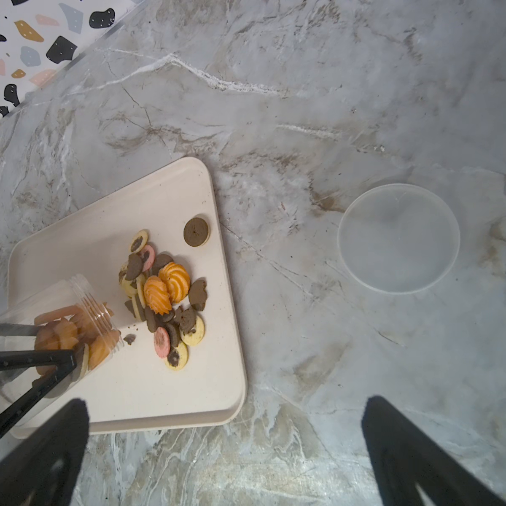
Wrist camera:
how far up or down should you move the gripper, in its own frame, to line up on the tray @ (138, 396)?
195 mm down.

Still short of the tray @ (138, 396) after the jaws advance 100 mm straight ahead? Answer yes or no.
Yes.

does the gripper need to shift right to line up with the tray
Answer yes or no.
No.

